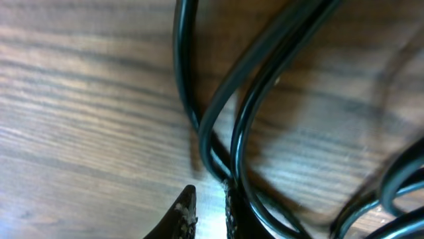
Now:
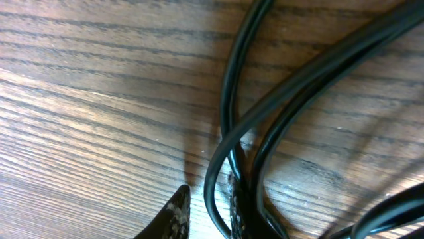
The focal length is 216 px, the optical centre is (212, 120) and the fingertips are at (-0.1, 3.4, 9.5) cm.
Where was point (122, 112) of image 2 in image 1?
[117, 59]
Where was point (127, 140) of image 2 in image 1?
[127, 95]
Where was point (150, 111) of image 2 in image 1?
[147, 52]
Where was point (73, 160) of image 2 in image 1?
[75, 126]
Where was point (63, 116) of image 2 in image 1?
[53, 74]
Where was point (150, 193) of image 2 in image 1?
[163, 158]
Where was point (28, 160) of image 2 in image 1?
[32, 131]
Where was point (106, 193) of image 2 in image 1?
[116, 162]
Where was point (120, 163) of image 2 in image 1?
[125, 125]
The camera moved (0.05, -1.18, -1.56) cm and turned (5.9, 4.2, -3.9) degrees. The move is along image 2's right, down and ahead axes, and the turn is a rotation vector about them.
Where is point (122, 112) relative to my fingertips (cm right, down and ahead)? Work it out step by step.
In image 1: (117, 59)
Lens distortion: small
With the camera's turn undone = (117, 59) rotated by (-5.9, -4.2, 3.9) degrees = (104, 74)
Parallax in y = 74 − 112 = -38 px
Pixels from centre = 74 − 120 = -46 px
Depth = (focal length × move down − pixels from centre × move ahead) / parallax = (216 × (-1.18) − (-46) × (-1.56)) / (-38) = (-254.88 − 71.76) / (-38) = -326.64 / (-38) = 8.6 cm
Right of the camera = (x − centre x) × depth / focal length = (122 − 212) × 8.6 / 216 = -3.6 cm
Down from the camera = (y − centre y) × depth / focal length = (112 − 120) × 8.6 / 216 = -0.3 cm
Offset = (right, down, depth) − fingertips = (-3.6, -0.3, 8.6) − (-0.1, 3.4, 9.5) = (-3.5, -3.7, -0.9) cm
Between the fingers? no
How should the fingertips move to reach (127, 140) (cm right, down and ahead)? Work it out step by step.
In image 1: (127, 95)
Lens distortion: small
With the camera's turn undone = (127, 95) rotated by (-5.9, -4.2, 3.9) degrees = (110, 111)
Parallax in y = 111 − 140 = -29 px
Pixels from centre = 111 − 120 = -9 px
Depth = (focal length × move down − pixels from centre × move ahead) / parallax = (216 × (-1.18) − (-9) × (-1.56)) / (-29) = (-254.88 − 14.04) / (-29) = -268.92 / (-29) = 9.3 cm
Right of the camera = (x − centre x) × depth / focal length = (127 − 212) × 9.3 / 216 = -3.7 cm
Down from the camera = (y − centre y) × depth / focal length = (140 − 120) × 9.3 / 216 = 0.9 cm
Offset = (right, down, depth) − fingertips = (-3.7, 0.9, 9.3) − (-0.1, 3.4, 9.5) = (-3.6, -2.5, -0.2) cm
Between the fingers? no
